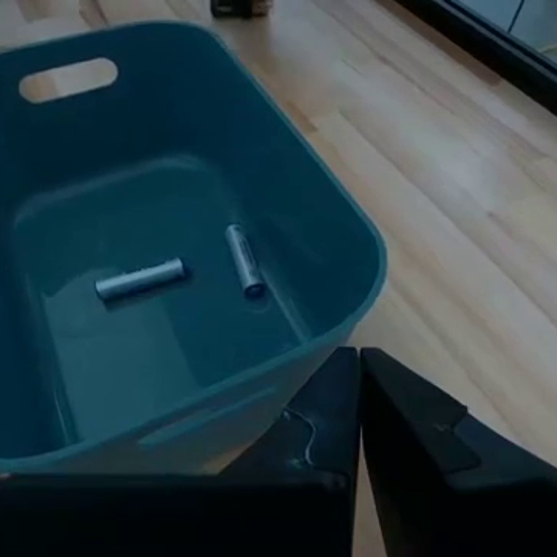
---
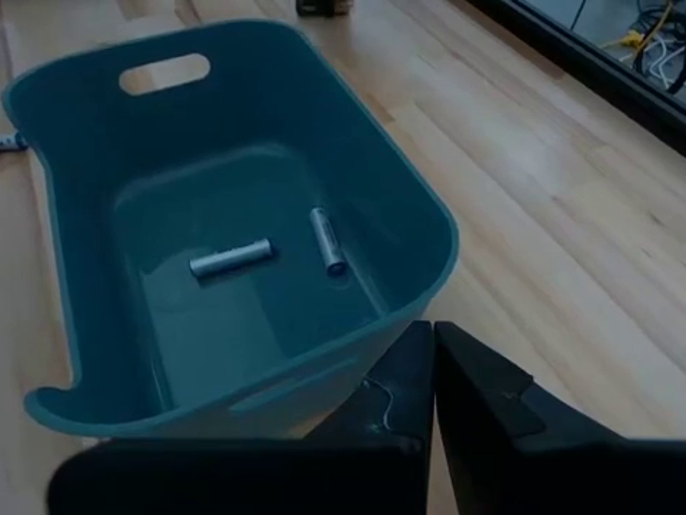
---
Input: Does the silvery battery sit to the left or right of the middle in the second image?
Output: left
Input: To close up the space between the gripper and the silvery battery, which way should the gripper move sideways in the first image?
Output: left
